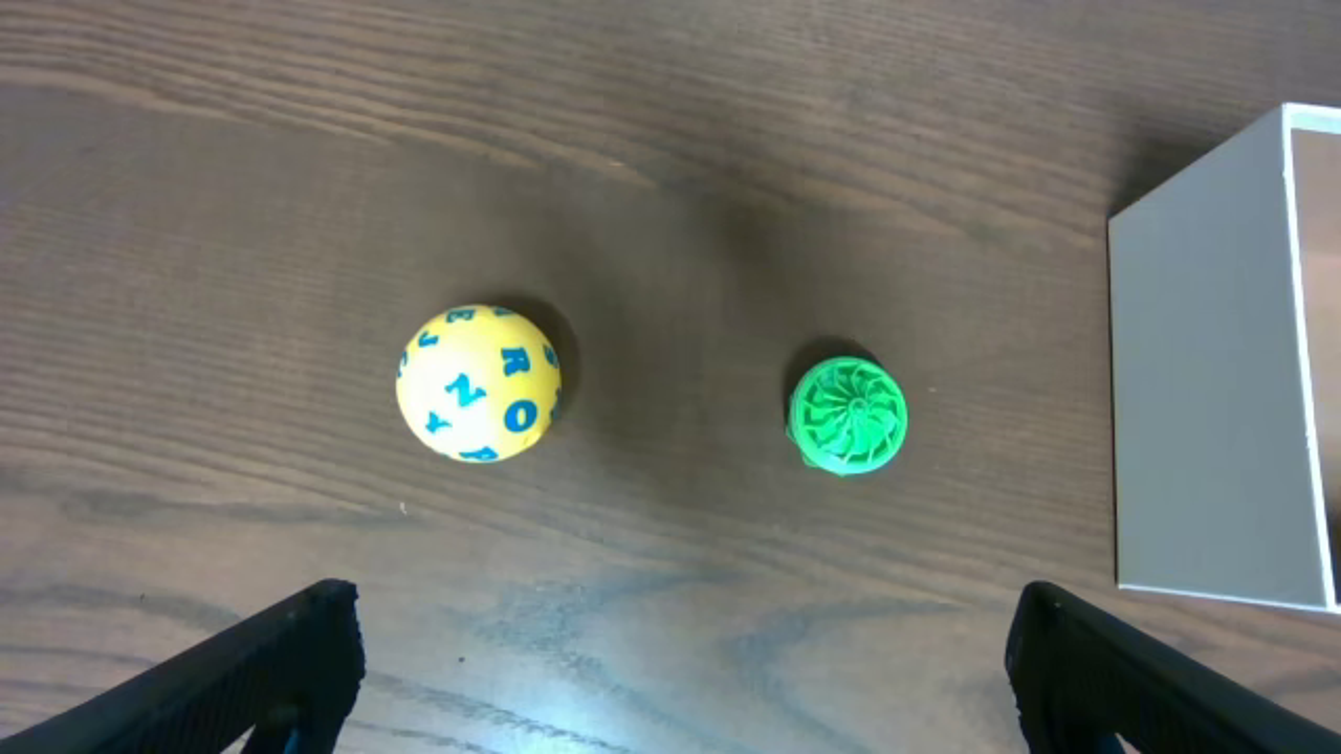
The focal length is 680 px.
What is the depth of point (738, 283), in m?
0.336
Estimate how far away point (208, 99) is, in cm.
34.7
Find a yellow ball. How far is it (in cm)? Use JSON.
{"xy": [476, 375], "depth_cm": 25.7}
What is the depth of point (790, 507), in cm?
31.4
